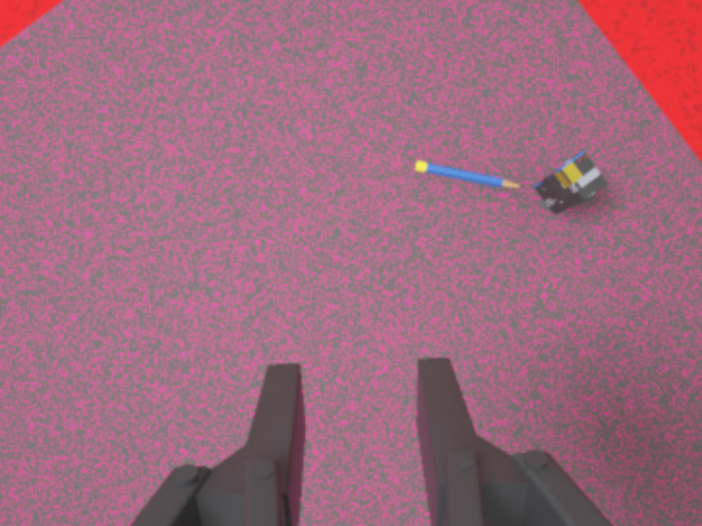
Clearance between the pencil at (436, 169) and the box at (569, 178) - 0.3 inches
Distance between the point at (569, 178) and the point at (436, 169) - 4.3 inches
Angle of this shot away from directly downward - 4 degrees
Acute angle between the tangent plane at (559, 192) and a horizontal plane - 90 degrees
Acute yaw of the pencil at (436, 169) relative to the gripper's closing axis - 14 degrees
